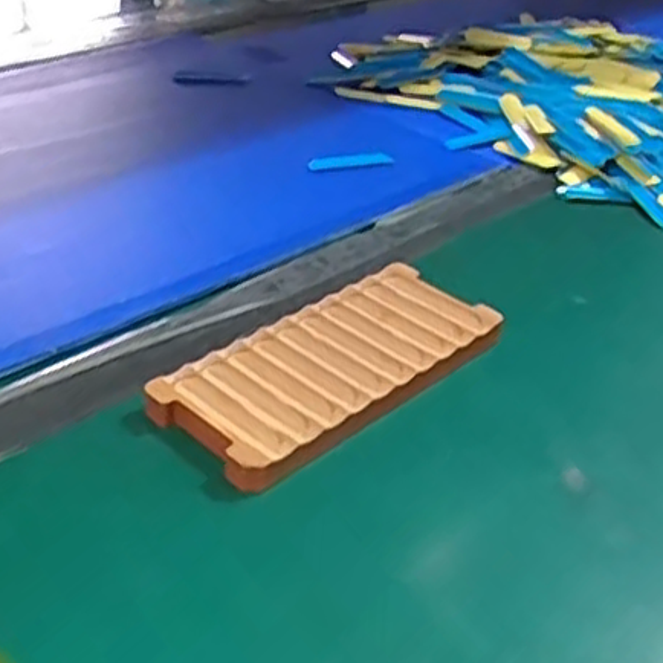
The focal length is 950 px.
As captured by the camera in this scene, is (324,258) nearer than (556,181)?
Yes

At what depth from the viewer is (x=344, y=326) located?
0.485 m

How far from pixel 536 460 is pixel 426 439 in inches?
2.08

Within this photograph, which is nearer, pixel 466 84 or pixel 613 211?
pixel 613 211

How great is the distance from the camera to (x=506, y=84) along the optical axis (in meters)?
0.812

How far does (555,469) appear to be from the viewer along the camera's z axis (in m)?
0.427

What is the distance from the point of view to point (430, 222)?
2.027 feet

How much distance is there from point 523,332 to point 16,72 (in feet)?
1.688

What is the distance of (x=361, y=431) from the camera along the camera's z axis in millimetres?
418

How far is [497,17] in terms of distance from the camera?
120.5 centimetres

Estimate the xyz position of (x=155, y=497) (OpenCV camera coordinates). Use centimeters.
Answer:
(-7.3, 6.8, 39.2)

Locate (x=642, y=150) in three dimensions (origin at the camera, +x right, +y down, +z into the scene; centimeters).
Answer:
(23.1, -13.4, 70.3)

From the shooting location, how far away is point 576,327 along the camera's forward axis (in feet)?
1.732

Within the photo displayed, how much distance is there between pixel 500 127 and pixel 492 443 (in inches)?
14.97

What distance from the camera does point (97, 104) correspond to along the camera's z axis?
2.590ft

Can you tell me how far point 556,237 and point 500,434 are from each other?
202 millimetres

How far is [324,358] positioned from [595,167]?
0.322 meters

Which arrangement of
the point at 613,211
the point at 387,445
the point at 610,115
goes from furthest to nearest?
the point at 610,115
the point at 613,211
the point at 387,445

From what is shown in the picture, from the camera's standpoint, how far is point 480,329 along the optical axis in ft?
1.614

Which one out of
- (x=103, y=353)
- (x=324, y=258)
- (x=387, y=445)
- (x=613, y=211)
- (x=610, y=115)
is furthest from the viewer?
(x=610, y=115)

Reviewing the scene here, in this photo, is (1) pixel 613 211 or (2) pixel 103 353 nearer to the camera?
(2) pixel 103 353

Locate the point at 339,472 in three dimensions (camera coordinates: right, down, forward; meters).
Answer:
(0.004, 0.059, 0.399)

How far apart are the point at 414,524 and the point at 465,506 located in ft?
0.083
